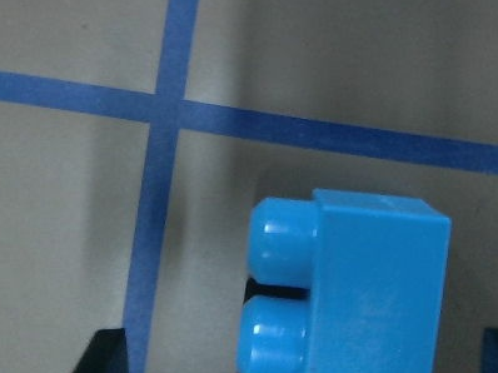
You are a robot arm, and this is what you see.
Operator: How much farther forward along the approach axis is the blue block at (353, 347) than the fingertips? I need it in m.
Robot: 0.010 m in the pointing direction.
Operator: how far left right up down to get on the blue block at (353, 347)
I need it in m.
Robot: Move 0.014 m to the right and 0.008 m down to align with the blue block at (353, 347).
